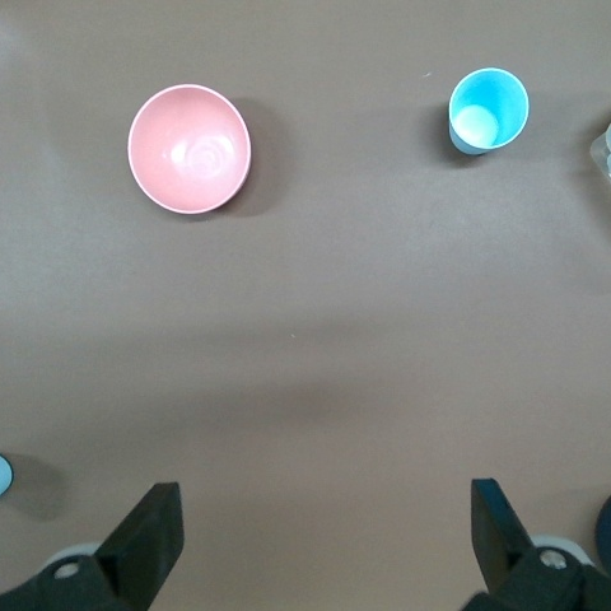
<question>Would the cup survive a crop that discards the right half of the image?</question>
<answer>no</answer>
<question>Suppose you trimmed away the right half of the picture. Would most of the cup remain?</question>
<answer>no</answer>
